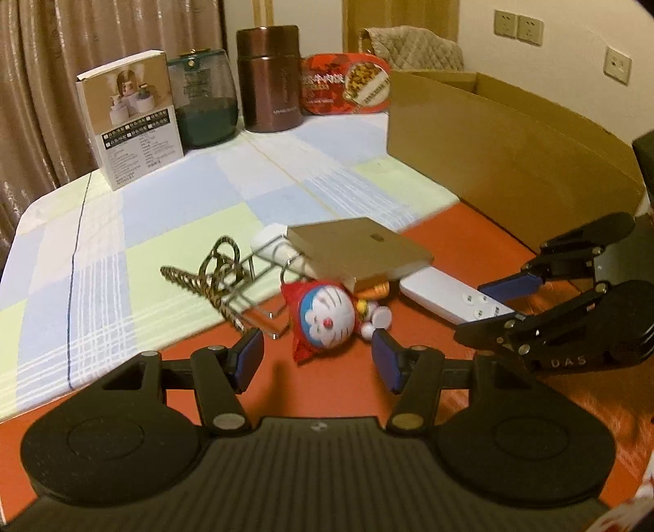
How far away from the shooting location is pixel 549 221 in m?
0.237

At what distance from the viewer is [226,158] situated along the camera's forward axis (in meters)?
0.425

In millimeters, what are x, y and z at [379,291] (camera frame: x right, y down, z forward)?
(40, 20, 202)

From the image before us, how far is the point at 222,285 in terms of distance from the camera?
237 millimetres

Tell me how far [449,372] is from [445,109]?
0.308 meters

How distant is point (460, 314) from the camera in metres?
0.199

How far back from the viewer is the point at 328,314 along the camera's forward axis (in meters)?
0.179

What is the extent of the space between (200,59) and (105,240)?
0.299m

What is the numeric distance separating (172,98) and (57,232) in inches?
10.13

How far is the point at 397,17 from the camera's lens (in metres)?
0.600

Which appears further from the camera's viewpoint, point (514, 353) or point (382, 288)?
point (382, 288)

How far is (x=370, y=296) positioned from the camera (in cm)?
20.0

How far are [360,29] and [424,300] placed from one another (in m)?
0.684

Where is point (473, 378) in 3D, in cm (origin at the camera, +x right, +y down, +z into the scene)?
(4.8, 3.6, 8.1)

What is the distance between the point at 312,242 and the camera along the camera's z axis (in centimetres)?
22.6

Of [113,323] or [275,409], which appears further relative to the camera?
[113,323]

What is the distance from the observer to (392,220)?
0.307 meters

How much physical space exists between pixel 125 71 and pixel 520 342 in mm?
509

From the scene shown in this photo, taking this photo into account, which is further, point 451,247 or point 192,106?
point 192,106

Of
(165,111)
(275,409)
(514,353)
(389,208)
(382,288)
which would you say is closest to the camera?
(514,353)

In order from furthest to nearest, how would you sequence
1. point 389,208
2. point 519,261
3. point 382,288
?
1. point 389,208
2. point 519,261
3. point 382,288

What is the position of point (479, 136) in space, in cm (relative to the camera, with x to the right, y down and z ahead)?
(16.8, -13.1, 27.2)

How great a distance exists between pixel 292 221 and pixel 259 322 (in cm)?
12.2
